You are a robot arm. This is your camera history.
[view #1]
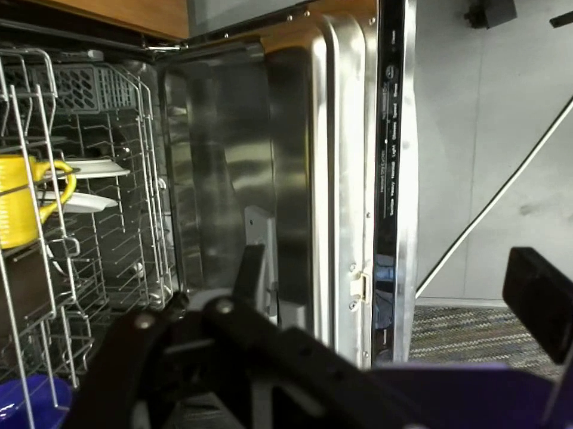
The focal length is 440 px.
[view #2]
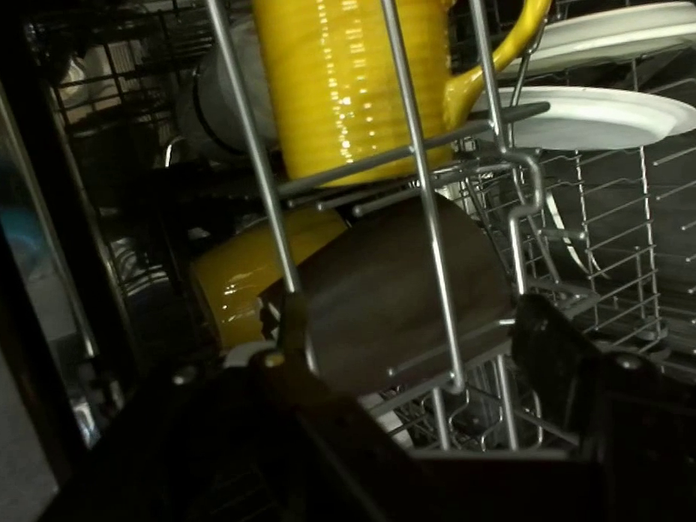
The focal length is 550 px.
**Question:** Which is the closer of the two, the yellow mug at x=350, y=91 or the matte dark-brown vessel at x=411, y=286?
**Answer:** The yellow mug.

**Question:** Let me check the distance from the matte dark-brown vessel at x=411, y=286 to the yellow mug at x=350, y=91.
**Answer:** 3.6 inches.

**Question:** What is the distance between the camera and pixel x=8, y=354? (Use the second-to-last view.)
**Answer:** 24.5 inches.

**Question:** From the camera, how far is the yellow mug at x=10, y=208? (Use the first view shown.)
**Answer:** 19.2 inches.

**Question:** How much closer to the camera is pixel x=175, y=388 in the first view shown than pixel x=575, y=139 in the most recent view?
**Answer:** 17.2 inches.

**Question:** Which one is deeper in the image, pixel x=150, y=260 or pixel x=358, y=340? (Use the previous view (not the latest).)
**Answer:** Pixel x=150, y=260.

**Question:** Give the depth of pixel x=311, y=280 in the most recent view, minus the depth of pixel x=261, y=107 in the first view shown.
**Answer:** -12.8 inches.

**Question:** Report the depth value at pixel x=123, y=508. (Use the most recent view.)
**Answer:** 3.1 inches.

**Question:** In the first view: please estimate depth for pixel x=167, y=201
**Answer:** 37.2 inches.

